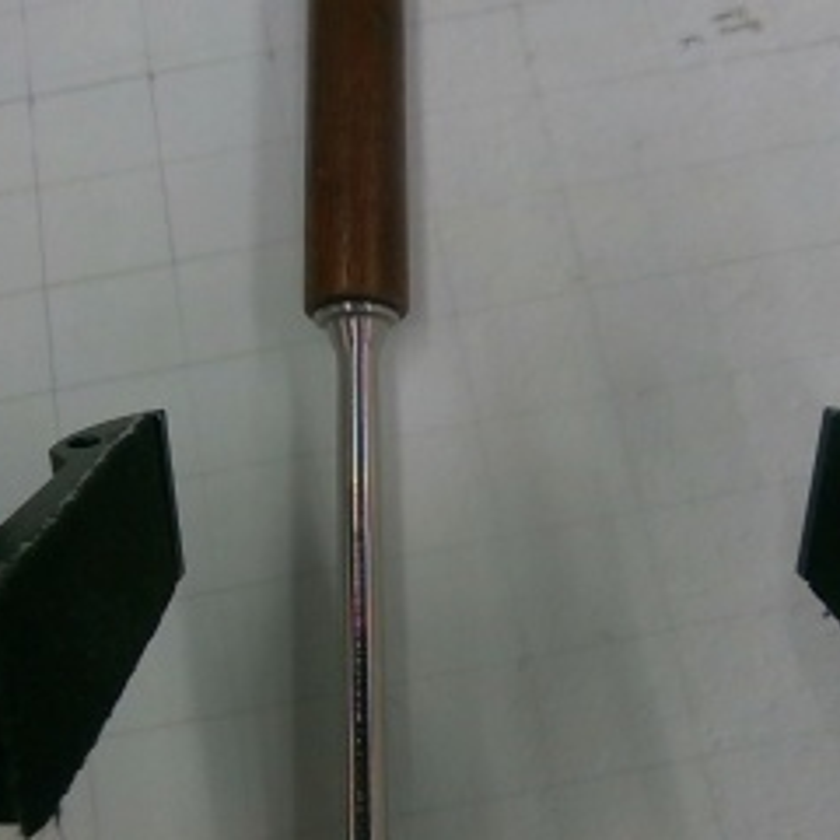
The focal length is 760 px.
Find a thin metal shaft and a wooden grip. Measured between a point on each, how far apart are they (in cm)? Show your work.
Thin metal shaft: at (355, 323), depth ≈ 12.2 cm
Wooden grip: at (355, 71), depth ≈ 13.0 cm
Gap in the image plane ≈ 4.4 cm
Depth gap = 13.0 − 12.2 = 0.8 cm
Straight-line distance = √(gap in the image plane² + depth gap²) = √(4.4² + 0.8²) = 4.5 cm
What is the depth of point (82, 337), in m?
0.136
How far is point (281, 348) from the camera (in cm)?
13.4
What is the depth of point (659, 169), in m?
0.137
